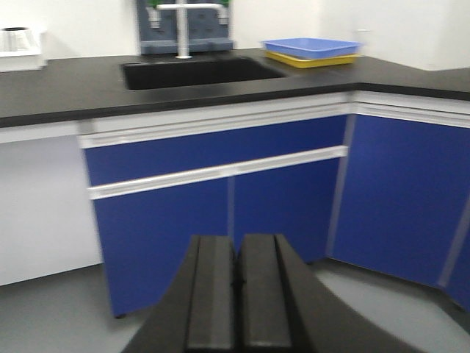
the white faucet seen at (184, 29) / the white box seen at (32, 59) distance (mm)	539
